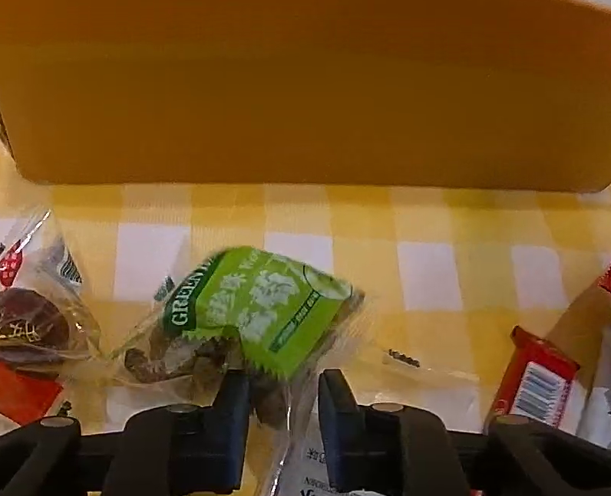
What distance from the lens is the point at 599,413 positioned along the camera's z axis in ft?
0.702

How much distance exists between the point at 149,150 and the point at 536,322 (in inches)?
6.93

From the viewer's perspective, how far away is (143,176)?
219 mm

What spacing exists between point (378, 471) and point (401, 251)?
0.471ft

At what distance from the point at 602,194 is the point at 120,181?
0.247 m

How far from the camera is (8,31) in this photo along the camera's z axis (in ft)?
0.466

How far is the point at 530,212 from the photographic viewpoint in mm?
264

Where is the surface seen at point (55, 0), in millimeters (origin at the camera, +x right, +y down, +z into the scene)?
(-68, -68, 136)

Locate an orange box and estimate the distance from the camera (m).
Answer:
(327,82), 0.185 m

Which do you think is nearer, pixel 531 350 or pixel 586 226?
pixel 531 350

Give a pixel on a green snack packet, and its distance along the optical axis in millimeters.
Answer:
(265, 312), 145 millimeters

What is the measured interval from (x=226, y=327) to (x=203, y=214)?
0.091 meters

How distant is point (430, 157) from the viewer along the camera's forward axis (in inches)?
9.20

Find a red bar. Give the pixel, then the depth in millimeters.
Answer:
(538,381), 208 millimeters

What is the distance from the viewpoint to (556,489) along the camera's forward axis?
0.071 metres

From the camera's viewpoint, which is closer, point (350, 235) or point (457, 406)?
point (457, 406)

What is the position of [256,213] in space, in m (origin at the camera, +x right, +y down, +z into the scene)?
(-0.019, -0.014, 0.229)

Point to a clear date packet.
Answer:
(28, 327)

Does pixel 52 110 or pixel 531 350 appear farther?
pixel 531 350

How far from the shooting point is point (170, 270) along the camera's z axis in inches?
8.27

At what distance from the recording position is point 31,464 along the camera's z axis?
0.077m
